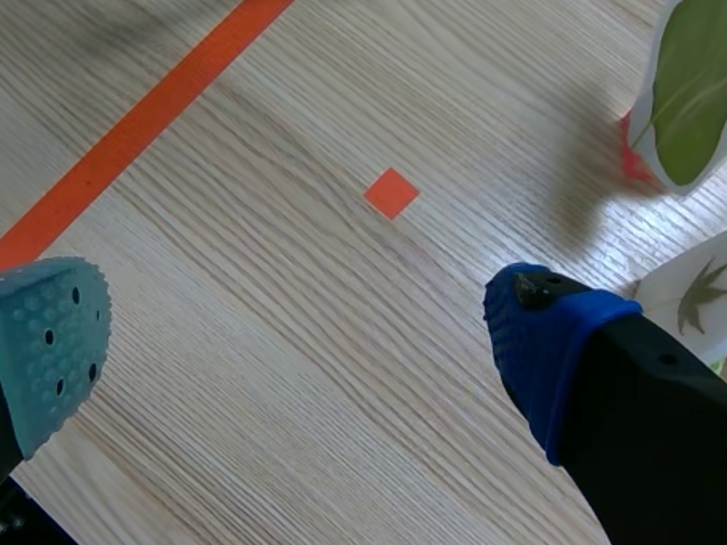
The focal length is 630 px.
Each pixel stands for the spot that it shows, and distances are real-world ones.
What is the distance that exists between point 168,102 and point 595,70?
0.224 m

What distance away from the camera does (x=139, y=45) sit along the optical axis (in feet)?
1.051

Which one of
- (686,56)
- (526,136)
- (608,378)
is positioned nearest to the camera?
(608,378)

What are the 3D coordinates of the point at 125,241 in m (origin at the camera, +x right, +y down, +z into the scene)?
(-0.115, -0.015, 0.298)

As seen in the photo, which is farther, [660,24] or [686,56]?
[660,24]

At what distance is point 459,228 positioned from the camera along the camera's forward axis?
30.8 cm

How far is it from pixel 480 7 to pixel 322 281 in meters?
0.173

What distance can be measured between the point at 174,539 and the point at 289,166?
180 mm

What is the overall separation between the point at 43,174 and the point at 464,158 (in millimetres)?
209

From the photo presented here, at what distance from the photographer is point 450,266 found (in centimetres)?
30.3

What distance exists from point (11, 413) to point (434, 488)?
0.709 feet

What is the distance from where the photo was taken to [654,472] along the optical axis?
84mm

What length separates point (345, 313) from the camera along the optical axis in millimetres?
296

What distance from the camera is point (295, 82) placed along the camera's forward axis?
0.320 metres

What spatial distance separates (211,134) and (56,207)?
0.083 meters

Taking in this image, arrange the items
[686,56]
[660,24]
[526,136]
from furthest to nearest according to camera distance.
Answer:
[526,136] > [660,24] > [686,56]

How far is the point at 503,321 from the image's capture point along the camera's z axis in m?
0.120

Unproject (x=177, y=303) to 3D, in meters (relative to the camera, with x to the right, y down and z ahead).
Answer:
(-0.087, 0.015, 0.293)

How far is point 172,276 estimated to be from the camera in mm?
296

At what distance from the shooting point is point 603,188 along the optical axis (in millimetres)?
316

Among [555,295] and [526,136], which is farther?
[526,136]

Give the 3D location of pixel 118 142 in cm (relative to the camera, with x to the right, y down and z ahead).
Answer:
(-12.2, -6.5, 30.8)
